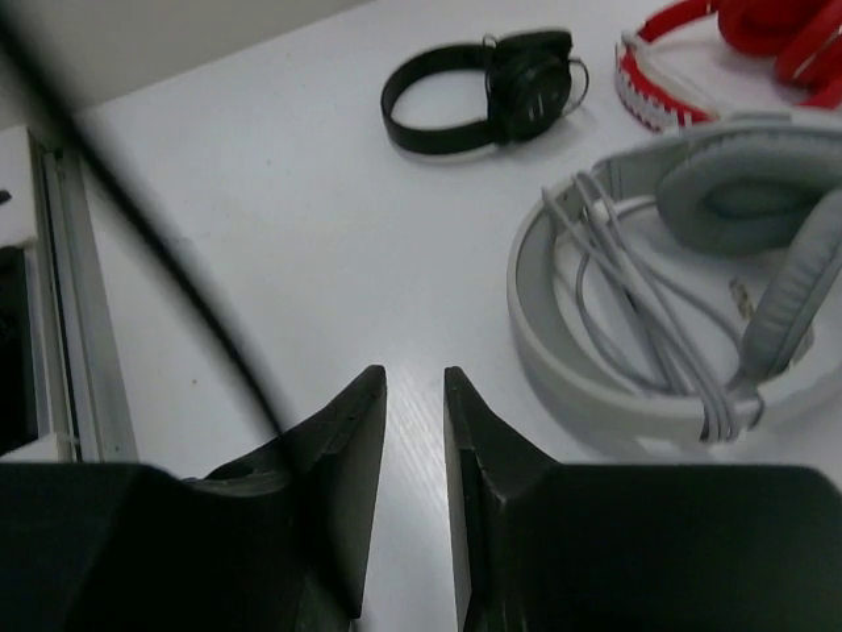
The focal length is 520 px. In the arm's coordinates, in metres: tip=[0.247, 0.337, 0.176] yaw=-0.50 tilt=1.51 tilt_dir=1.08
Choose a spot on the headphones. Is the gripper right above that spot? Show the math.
Headphones: pixel (524, 66)
Spot straight below the gripper: (456, 524)
Offset right in the picture ≈ 0.065 m
Offset up in the picture ≈ 0.315 m
Picture right, in the arm's axes = (cos(yaw), sin(yaw)) = (cos(-0.50), sin(-0.50)) = (0.878, -0.479)
Picture up, in the arm's axes = (-sin(yaw), cos(yaw)) = (0.479, 0.878)
Move = offset right × picture right + offset up × picture up = 0.065 × (0.878, -0.479) + 0.315 × (0.479, 0.878) = (0.208, 0.245) m
Target = tip + move = (0.247, 0.337) + (0.208, 0.245) = (0.455, 0.582) m
Length of the move = √(0.208² + 0.245²) = 0.321 m
Lined up (within 0.02 m)? 0.321 ≥ 0.02, so no
